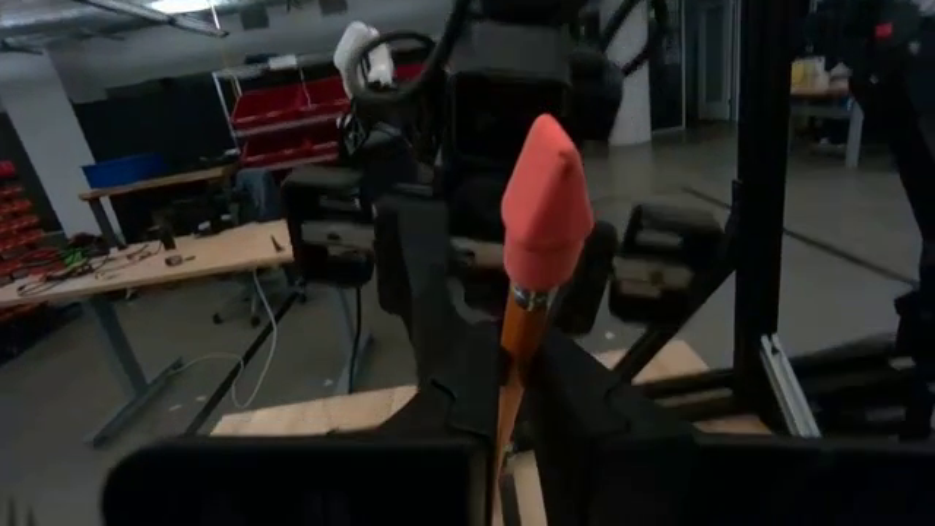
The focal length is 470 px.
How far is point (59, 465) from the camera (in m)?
2.083
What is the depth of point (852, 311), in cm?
225.6
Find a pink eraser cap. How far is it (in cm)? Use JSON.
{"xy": [547, 212], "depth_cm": 6.7}
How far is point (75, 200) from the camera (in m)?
4.355
